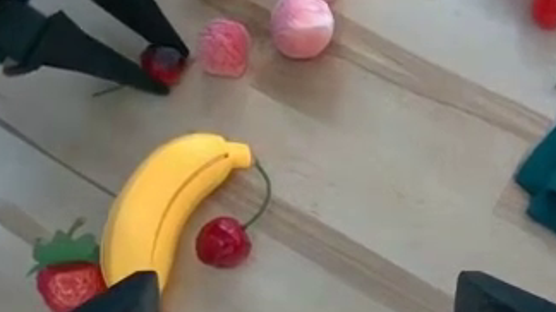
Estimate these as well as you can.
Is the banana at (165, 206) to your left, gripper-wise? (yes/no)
yes
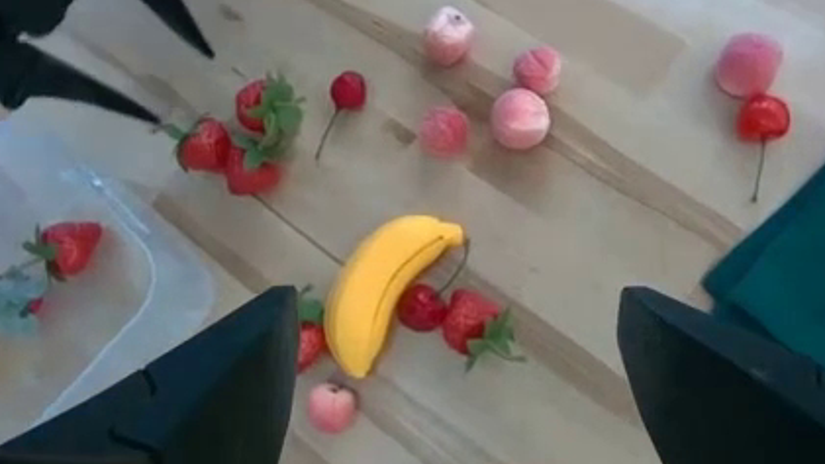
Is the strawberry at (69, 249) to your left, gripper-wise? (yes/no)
yes
